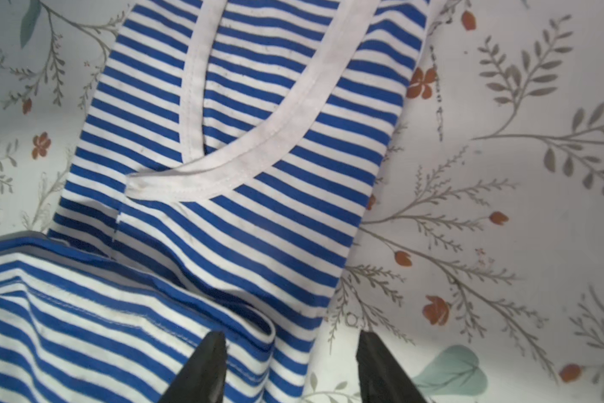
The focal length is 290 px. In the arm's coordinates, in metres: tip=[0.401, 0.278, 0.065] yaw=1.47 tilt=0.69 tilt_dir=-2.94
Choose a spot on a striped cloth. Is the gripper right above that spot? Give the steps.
Striped cloth: at (196, 240)
Where the gripper would land: (310, 317)
Offset right in the picture: about -0.058 m
Offset up in the picture: about 0.033 m
Picture right, in the arm's axes = (cos(yaw), sin(yaw)) = (cos(1.47), sin(1.47)) = (0.101, 0.995)
Picture up, in the arm's axes = (-sin(yaw), cos(yaw)) = (-0.995, 0.101)
Move = offset right * picture right + offset up * picture up = -0.058 * (0.101, 0.995) + 0.033 * (-0.995, 0.101) = (-0.039, -0.054) m
Goal = tip + move = (0.401, 0.278) + (-0.039, -0.054) = (0.362, 0.224) m
Distance to move = sqrt((-0.039)^2 + (-0.054)^2) = 0.067 m
Lined up (within 0.02 m)? 0.067 >= 0.02, so no
